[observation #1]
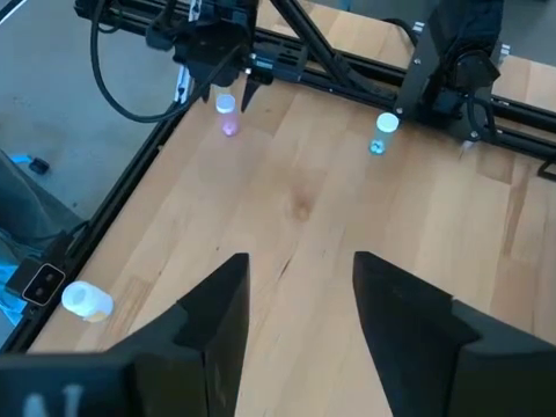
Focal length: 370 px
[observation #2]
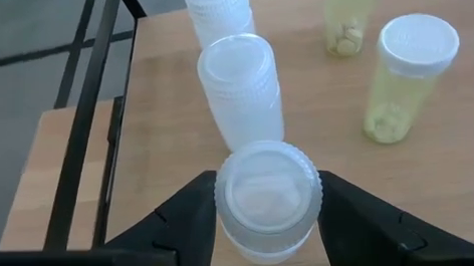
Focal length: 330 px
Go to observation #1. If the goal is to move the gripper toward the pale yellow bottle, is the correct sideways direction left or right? left
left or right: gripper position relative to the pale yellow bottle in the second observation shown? left
